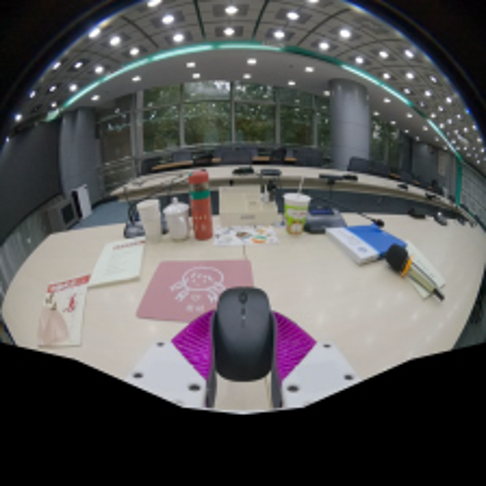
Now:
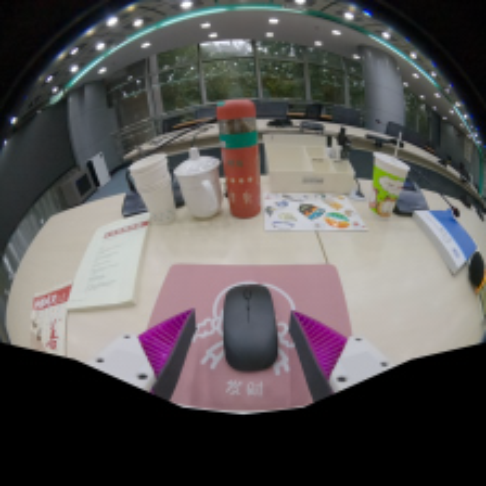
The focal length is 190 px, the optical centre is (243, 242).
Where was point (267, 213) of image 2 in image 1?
[216, 237]
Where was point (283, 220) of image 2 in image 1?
[224, 240]
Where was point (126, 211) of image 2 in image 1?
[128, 234]
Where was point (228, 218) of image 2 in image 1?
[193, 239]
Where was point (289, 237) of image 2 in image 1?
[226, 248]
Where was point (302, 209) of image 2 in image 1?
[238, 234]
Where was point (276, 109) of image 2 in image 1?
[244, 156]
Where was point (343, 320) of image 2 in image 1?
[249, 282]
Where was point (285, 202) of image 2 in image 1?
[228, 231]
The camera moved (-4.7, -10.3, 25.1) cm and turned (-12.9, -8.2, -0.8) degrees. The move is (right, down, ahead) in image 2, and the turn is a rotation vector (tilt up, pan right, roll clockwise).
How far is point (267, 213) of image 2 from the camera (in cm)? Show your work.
Match in image 1: (216, 237)
Lens distortion: small
Corrected for the turn = (216, 237) rotated by (12.9, 8.2, 0.8) degrees = (243, 193)
Shift in x = 243 − 267 = -24 px
Pixels from centre = 243 − 243 = 0 px
Depth = (focal length × move right − pixels from centre × move ahead) ÷ shift = (190 × (-4.7) − 0 × 25.1) ÷ (-24) = (-893 − 0) ÷ (-24) = -893 ÷ (-24) = 37.2 cm
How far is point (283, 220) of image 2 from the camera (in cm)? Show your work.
Match in image 1: (224, 240)
Lens distortion: small
Corrected for the turn = (224, 240) rotated by (12.9, 8.2, 0.8) degrees = (252, 196)
Shift in x = 252 − 283 = -31 px
Pixels from centre = 252 − 243 = 9 px
Depth = (focal length × move right − pixels from centre × move ahead) ÷ shift = (190 × (-4.7) − 9 × 25.1) ÷ (-31) = (-893 − 225.9) ÷ (-31) = -1118.9 ÷ (-31) = 36.1 cm
